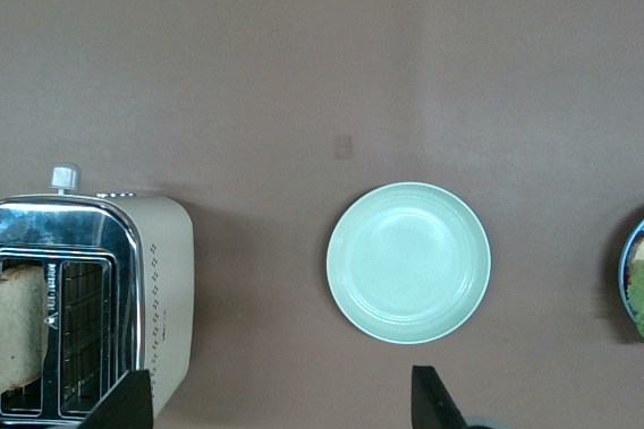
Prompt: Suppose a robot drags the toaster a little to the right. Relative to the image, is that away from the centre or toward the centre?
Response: Toward the centre.

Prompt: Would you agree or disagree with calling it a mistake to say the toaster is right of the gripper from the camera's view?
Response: Agree.

